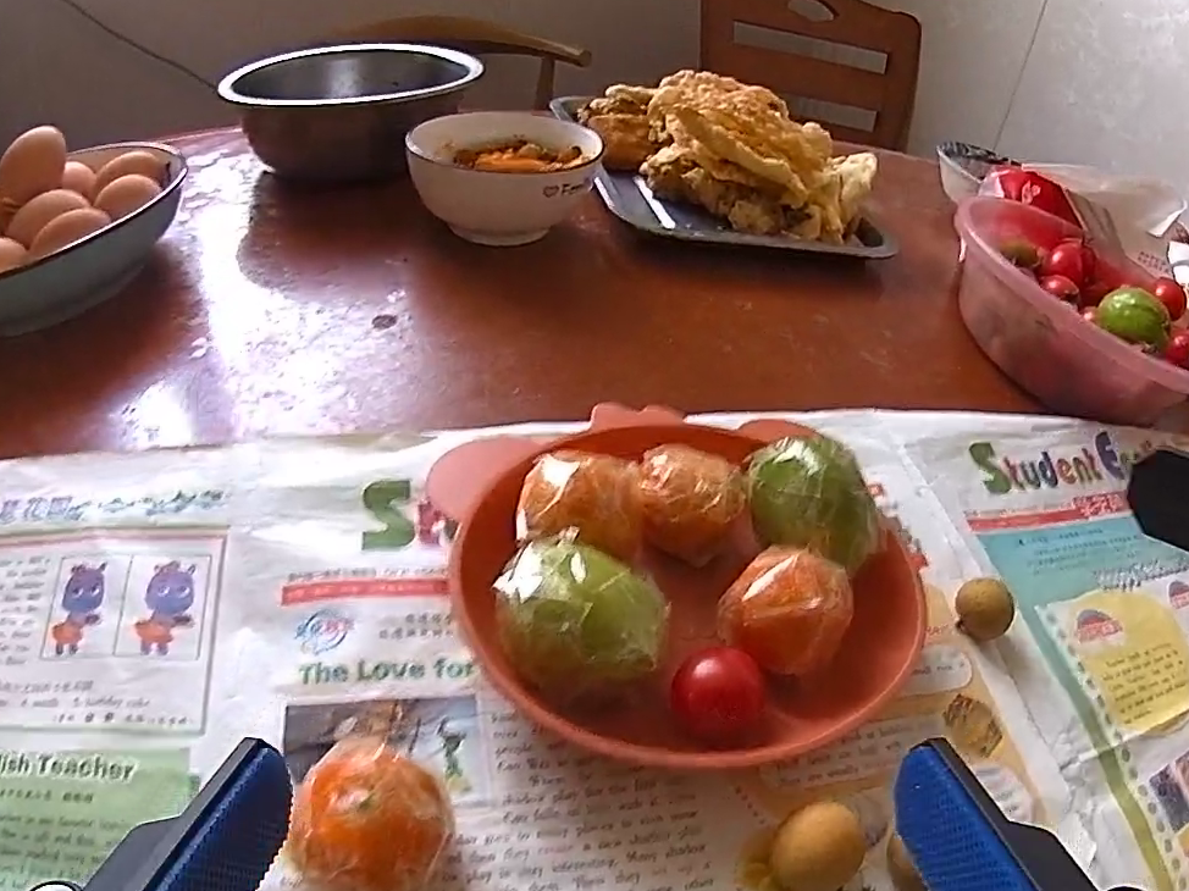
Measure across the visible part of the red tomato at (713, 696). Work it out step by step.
Real span ≈ 2.8 cm
Endpoints: (670, 696), (766, 696)
Apparent span = 766 - 670 = 96 px
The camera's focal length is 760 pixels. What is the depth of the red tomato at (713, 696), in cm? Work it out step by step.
Depth = focal length · real span / apparent span = 760 · 2.8 / 96 = 22.2 cm
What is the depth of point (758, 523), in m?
0.25
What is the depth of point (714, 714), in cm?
20.7
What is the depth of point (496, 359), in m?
0.34
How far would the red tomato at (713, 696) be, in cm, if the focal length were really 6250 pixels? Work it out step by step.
Depth = focal length · real span / apparent span = 6250 · 2.8 / 96 = 182.3 cm
